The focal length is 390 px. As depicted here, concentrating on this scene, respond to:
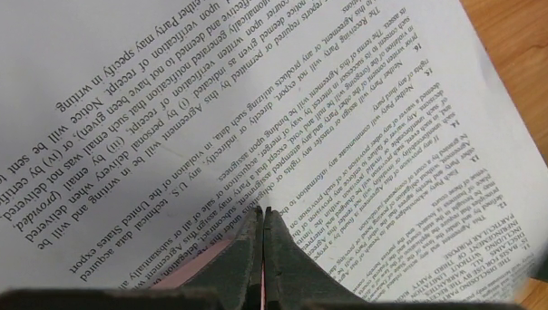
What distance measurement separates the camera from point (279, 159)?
15.1cm

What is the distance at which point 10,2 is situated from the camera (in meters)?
0.100

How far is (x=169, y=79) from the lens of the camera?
12.4 centimetres

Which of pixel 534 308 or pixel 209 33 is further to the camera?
pixel 534 308

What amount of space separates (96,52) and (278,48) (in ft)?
0.198

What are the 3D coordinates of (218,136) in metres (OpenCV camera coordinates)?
(-0.019, -0.006, 0.136)

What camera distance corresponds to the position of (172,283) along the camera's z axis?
5.44 inches

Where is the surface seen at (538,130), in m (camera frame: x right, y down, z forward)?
(0.164, -0.015, 0.244)

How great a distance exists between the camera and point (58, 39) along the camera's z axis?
10.7 cm

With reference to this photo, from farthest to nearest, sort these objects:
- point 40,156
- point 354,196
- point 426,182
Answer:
point 426,182, point 354,196, point 40,156

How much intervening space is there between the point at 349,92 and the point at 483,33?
8.8 centimetres

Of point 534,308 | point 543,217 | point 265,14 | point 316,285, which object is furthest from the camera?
point 534,308

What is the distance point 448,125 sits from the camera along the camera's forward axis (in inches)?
7.79

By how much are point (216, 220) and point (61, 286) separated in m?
0.054

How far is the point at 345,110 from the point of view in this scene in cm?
16.2

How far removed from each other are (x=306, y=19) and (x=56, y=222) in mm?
108

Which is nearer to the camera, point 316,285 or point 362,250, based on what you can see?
point 316,285

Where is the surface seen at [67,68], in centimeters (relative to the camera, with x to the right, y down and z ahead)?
(-5.8, -2.4, 10.9)

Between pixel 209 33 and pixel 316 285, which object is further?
pixel 209 33

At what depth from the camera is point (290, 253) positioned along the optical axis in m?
0.099

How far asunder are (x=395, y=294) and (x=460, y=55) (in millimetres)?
125

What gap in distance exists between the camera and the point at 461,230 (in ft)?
0.737

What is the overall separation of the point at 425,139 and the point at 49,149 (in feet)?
0.522
